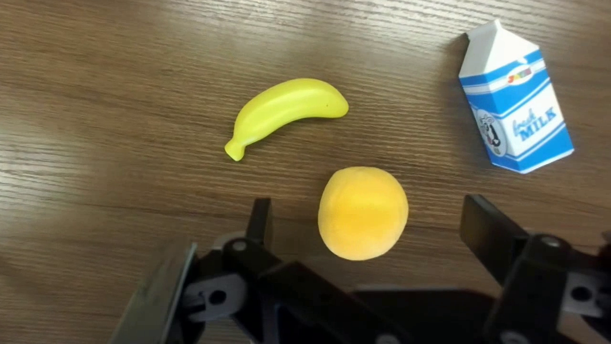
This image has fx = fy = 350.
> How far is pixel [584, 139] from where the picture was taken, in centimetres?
29.9cm
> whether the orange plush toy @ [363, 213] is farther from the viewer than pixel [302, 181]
No
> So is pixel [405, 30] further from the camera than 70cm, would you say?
No
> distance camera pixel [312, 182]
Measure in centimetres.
30.1cm
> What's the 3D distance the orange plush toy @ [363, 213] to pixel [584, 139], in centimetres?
20.9cm
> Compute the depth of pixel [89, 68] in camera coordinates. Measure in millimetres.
282mm
